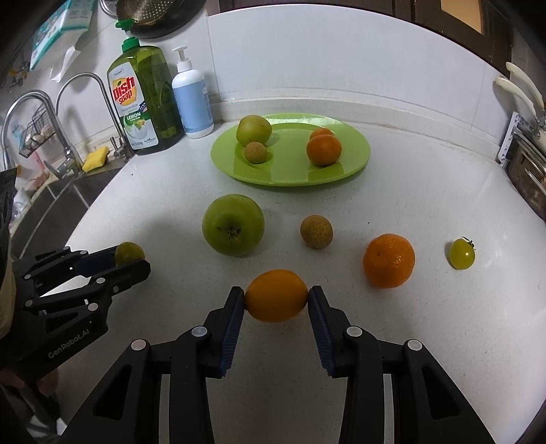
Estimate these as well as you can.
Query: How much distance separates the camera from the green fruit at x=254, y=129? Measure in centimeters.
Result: 25.9 centimeters
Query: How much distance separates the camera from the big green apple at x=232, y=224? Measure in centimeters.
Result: 15.1 centimeters
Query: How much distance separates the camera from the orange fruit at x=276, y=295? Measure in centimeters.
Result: 11.2 centimeters
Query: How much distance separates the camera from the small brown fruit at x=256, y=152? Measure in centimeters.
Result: 24.6 centimeters
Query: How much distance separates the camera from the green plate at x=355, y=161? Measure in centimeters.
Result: 23.3 centimeters
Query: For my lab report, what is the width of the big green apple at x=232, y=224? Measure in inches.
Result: 1.9 inches
